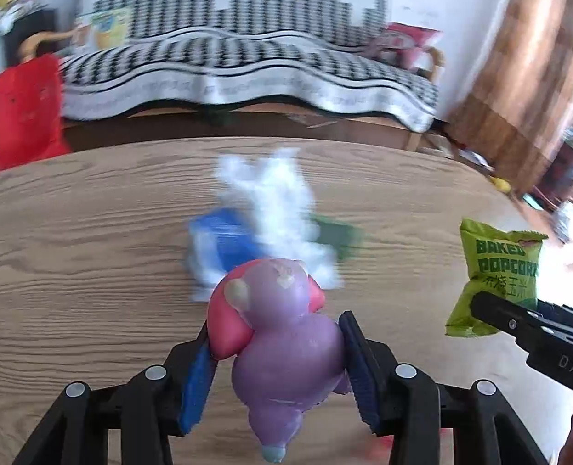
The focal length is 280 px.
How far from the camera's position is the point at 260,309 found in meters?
0.10

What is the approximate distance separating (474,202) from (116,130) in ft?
3.48

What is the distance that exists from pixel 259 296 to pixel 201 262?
4.29 inches

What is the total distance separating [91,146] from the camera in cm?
82.6

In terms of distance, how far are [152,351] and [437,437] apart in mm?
192

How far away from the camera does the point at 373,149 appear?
0.45 meters

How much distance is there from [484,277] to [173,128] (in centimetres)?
100.9

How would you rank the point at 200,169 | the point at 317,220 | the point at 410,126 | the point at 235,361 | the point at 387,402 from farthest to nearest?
the point at 410,126 → the point at 200,169 → the point at 317,220 → the point at 235,361 → the point at 387,402

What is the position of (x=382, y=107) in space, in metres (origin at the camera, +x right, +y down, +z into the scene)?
(0.366, -0.482, 0.964)

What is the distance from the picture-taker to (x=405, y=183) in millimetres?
396

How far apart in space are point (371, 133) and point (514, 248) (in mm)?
1475

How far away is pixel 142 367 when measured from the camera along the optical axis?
0.17 metres

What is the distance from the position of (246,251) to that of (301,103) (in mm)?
834

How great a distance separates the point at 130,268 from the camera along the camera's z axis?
8.74 inches

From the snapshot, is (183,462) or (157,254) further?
(157,254)

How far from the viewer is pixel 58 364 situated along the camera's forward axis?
0.481ft

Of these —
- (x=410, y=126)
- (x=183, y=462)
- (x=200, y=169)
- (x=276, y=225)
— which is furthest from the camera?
(x=410, y=126)

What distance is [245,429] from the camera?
5.99 inches

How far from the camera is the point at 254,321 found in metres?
0.10

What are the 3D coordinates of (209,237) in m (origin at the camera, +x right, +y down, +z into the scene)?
(-0.055, 0.003, 0.199)

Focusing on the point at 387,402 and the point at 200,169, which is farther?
the point at 200,169

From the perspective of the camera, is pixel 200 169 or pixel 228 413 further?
pixel 200 169

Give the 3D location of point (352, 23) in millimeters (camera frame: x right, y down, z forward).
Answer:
(354, -1102, 1157)
